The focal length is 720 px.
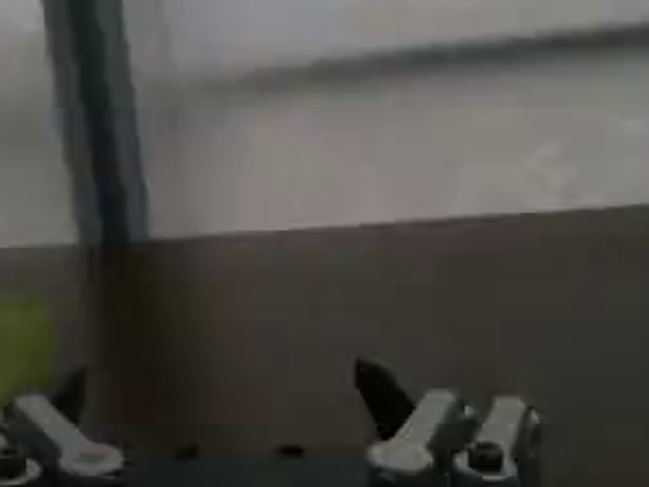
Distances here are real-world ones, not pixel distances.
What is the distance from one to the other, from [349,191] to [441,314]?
41.9 cm

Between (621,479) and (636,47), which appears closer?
(621,479)

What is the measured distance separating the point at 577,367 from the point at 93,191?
657mm

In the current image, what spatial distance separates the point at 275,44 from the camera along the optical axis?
85.1 cm

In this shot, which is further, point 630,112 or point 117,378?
point 630,112

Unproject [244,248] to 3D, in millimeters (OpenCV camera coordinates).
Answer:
(-76, 5, 662)

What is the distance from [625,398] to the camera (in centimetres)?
39.5

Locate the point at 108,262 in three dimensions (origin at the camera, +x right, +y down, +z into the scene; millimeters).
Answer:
(-201, 18, 644)

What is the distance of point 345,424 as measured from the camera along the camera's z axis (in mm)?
378

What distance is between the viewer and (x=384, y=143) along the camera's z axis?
0.885 m

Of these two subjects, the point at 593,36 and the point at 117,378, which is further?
the point at 593,36

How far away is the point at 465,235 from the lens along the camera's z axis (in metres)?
0.662

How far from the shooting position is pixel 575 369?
42.6cm

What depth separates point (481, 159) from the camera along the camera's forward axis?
2.918 feet

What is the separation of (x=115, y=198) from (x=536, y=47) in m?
0.535

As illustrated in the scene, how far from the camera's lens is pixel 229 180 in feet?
2.960

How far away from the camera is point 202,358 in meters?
0.454

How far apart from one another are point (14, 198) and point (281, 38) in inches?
16.05

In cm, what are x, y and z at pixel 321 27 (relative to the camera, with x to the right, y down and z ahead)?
(-0.6, -25.4, 84.4)

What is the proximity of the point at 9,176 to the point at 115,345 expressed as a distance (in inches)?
20.35

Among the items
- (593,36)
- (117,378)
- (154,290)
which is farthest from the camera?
(593,36)

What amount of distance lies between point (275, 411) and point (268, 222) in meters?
0.543

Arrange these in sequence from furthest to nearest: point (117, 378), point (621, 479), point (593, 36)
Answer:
1. point (593, 36)
2. point (117, 378)
3. point (621, 479)
